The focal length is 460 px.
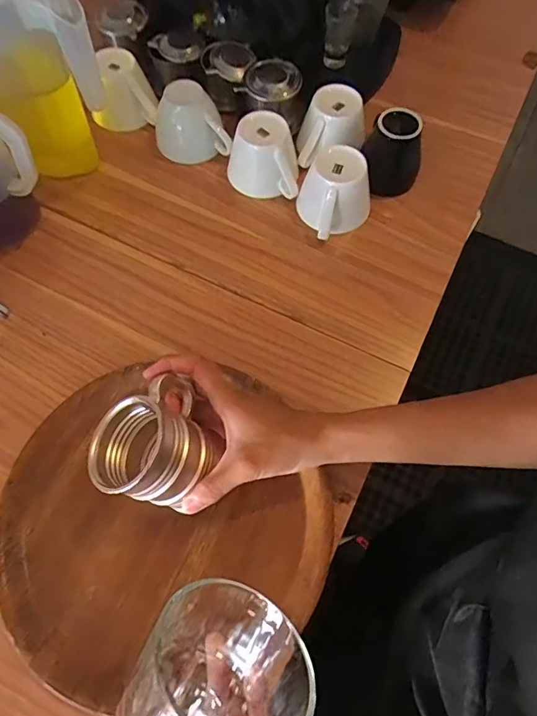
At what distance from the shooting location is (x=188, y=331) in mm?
505

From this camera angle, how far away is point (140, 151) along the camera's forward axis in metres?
0.615

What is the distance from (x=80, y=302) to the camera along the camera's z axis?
52.0 cm

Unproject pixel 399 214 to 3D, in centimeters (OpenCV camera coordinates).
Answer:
(16.2, -17.7, 57.0)

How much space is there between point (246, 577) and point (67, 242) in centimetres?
42.6

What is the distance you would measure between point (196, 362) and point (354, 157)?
314 millimetres

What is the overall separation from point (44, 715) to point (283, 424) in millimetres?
301

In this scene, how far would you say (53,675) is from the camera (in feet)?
1.195

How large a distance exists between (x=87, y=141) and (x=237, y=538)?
0.506 m

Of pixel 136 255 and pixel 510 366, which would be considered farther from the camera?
pixel 510 366

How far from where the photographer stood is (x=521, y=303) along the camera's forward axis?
164.1 cm

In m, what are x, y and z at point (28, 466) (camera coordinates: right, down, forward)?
(-0.223, 0.101, 0.428)

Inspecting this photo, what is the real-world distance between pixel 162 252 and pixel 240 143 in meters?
0.161

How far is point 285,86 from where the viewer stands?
60.2 centimetres

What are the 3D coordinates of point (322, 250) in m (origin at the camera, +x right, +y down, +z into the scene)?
(0.064, -0.128, 0.550)

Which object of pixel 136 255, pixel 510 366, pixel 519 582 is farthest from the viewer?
pixel 510 366

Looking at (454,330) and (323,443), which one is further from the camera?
(454,330)

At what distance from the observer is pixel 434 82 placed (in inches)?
28.30

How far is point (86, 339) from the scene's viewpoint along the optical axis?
50.2cm

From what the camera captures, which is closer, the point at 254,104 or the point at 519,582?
the point at 519,582

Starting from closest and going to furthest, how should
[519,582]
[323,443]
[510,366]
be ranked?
[519,582], [323,443], [510,366]

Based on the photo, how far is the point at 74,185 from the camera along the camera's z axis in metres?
0.586

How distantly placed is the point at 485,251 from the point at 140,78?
1.451 metres
